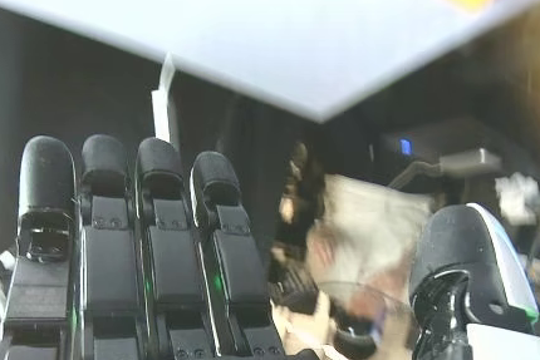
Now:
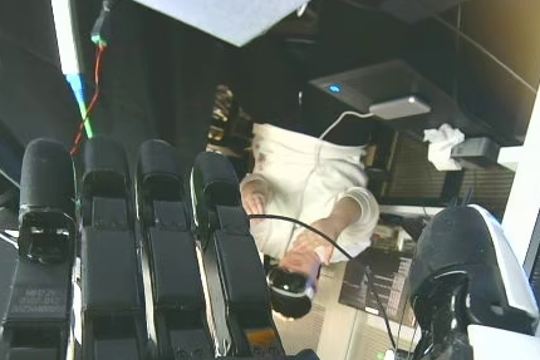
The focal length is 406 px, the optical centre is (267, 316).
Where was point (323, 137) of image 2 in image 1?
[391, 185]
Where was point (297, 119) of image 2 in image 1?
[366, 170]
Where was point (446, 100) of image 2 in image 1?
[518, 152]
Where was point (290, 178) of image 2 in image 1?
[358, 224]
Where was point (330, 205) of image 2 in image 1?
[398, 250]
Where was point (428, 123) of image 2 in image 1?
[500, 172]
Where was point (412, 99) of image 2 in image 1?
[482, 150]
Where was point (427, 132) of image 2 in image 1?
[498, 180]
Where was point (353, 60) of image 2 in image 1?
[424, 117]
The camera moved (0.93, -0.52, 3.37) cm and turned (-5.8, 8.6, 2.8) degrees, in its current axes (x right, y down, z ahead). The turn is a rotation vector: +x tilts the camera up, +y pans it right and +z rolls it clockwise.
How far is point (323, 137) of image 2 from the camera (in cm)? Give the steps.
In image 1: (391, 185)
Lens distortion: small
With the camera's turn undone = (391, 185) rotated by (5.8, -8.6, -2.8) degrees = (323, 139)
Parallax in y = 139 - 137 = 2 px, too small to triangulate
Estimated depth ≈ 122.9 cm
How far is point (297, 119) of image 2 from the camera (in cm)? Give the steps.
In image 1: (366, 170)
Lens distortion: small
With the camera's turn undone = (366, 170) rotated by (5.8, -8.6, -2.8) degrees = (298, 122)
Parallax in y = 122 - 119 = 3 px, too small to triangulate
Estimated depth ≈ 119.2 cm
